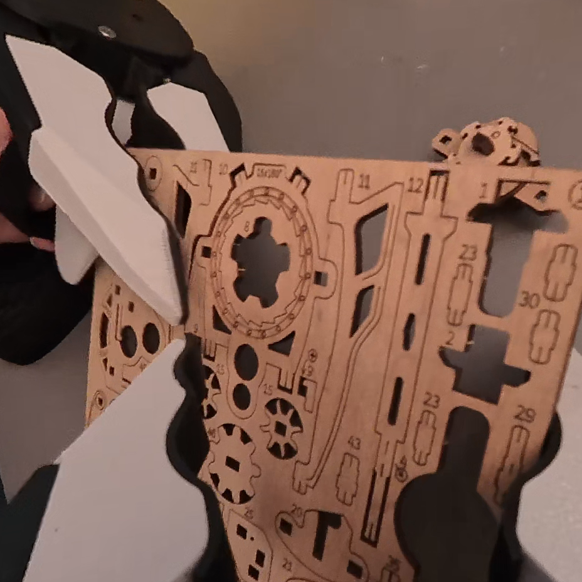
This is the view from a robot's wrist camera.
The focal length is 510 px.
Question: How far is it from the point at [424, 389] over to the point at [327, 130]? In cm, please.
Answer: 16.5 centimetres

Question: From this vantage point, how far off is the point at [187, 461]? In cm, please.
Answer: 10.2 centimetres

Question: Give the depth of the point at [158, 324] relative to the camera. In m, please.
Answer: 0.166 metres

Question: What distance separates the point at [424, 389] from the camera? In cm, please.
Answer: 10.4 centimetres

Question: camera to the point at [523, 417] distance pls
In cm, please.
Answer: 8.8 centimetres

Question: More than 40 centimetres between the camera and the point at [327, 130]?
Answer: no

